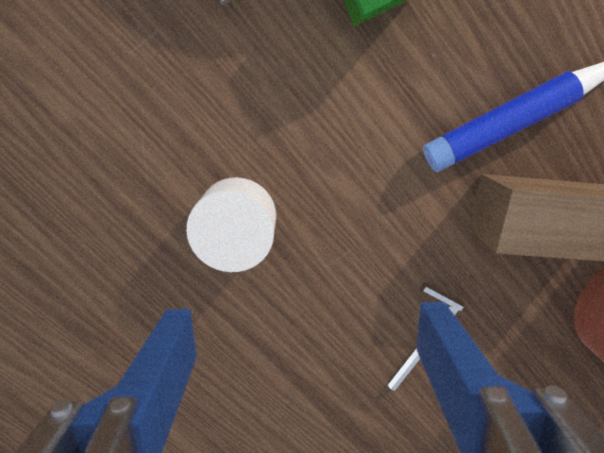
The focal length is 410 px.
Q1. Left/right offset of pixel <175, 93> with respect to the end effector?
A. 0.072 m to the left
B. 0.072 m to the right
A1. A.

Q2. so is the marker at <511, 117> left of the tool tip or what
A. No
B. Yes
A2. A.

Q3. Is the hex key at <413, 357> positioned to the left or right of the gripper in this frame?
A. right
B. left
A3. A.

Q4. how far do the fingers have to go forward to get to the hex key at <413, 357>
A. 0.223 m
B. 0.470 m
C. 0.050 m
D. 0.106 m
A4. D.

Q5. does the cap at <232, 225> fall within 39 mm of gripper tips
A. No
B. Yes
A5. A.

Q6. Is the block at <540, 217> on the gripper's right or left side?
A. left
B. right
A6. B.

